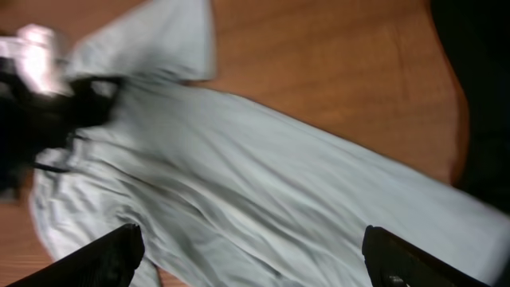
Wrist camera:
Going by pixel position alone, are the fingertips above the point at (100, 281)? yes
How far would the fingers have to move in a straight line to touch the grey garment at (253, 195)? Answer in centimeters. 24.7
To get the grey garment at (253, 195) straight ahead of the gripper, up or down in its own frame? down
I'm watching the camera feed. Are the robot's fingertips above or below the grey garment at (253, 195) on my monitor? below
